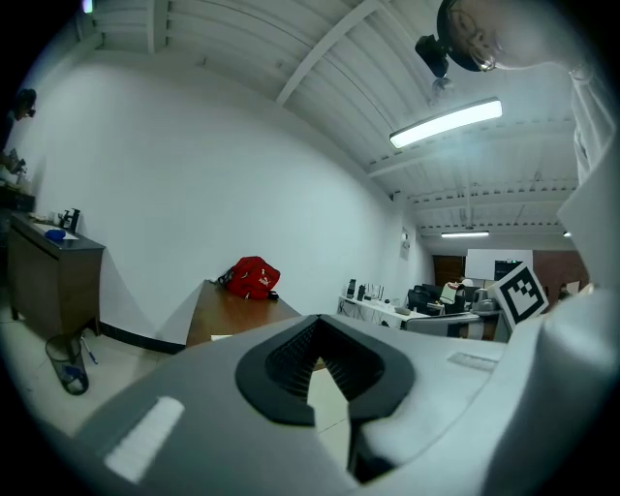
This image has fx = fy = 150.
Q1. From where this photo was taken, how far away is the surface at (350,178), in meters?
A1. 1.902 meters, roughly.

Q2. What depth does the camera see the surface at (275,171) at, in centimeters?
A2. The depth is 128.7 centimeters.

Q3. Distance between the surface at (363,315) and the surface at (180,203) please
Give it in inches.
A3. Somewhere around 96.4 inches.

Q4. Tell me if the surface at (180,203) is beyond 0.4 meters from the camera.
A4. yes

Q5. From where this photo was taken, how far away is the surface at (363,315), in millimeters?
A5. 1963 millimeters from the camera.

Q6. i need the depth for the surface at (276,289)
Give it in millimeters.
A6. Roughly 1321 millimeters from the viewpoint.

